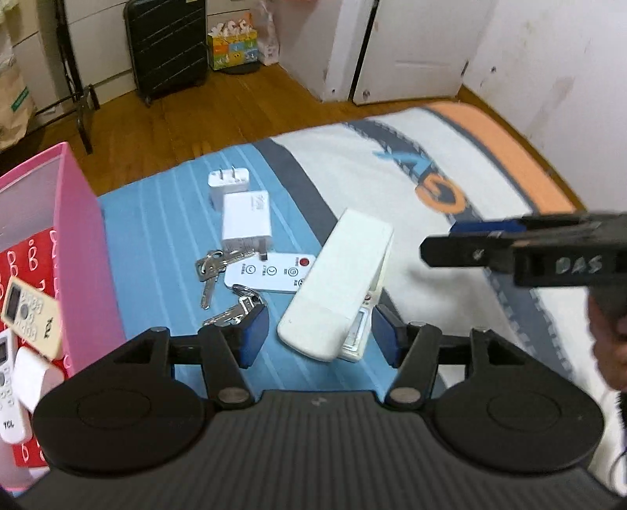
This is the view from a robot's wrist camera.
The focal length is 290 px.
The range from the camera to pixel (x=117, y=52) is 93.7 cm.
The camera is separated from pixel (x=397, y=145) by 40.7 cm.
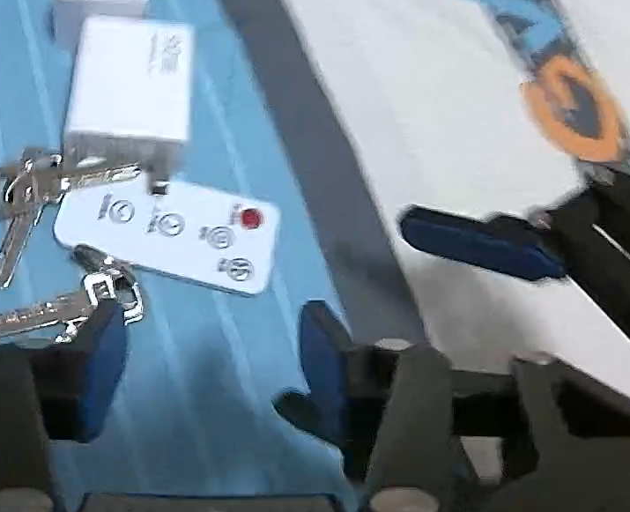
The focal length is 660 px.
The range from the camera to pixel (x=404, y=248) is 28.8 cm.
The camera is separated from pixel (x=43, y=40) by 27.1 cm.
